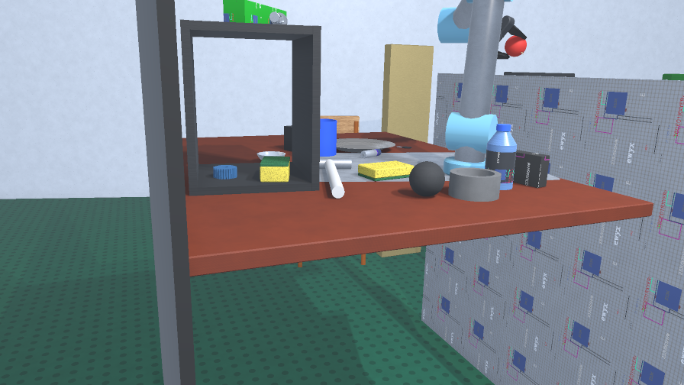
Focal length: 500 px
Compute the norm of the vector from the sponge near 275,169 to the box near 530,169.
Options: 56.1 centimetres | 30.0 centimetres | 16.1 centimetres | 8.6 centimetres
56.1 centimetres
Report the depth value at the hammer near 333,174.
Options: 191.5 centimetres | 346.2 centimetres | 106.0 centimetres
106.0 centimetres
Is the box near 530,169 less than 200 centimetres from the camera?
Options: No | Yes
Yes
